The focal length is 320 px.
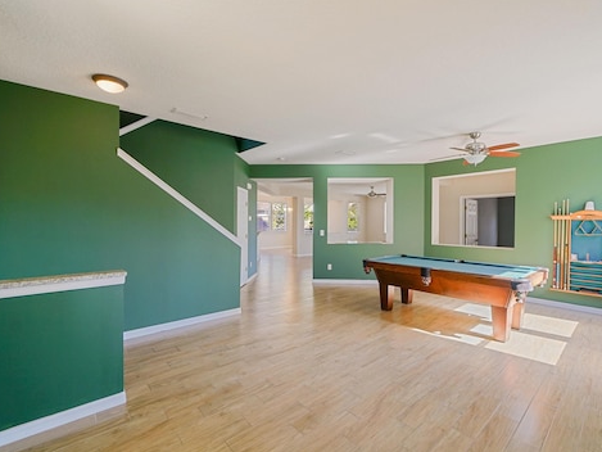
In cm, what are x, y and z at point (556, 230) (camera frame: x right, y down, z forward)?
(399, 7, 477)

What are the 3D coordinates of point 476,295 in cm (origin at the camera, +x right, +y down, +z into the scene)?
(201, 80, 353)

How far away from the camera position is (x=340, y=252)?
6796 millimetres

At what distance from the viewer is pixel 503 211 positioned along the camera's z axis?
7580mm

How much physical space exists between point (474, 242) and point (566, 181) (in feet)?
9.98

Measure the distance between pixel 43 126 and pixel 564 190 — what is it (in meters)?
6.74

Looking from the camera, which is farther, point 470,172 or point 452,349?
point 470,172

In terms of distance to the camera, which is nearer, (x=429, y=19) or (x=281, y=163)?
(x=429, y=19)

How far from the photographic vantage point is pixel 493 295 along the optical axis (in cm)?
338

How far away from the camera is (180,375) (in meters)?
2.82

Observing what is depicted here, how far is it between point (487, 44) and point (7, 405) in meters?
3.88

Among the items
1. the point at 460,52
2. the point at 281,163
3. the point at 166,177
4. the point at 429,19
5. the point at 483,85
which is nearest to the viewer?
the point at 429,19

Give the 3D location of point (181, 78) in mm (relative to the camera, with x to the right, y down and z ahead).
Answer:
(-1064, -1319, 2905)

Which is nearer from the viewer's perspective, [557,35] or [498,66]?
[557,35]

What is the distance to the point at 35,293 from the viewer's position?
2.10 metres

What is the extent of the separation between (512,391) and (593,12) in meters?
2.66

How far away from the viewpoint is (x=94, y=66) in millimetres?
2684

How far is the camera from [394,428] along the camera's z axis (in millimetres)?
2040

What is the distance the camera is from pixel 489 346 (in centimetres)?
332

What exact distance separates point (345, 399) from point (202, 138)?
431cm

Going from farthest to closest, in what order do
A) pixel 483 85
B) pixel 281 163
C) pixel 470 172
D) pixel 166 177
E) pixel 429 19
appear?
pixel 281 163, pixel 470 172, pixel 166 177, pixel 483 85, pixel 429 19

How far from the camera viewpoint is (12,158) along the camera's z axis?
306cm

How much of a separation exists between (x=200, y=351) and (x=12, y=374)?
155cm
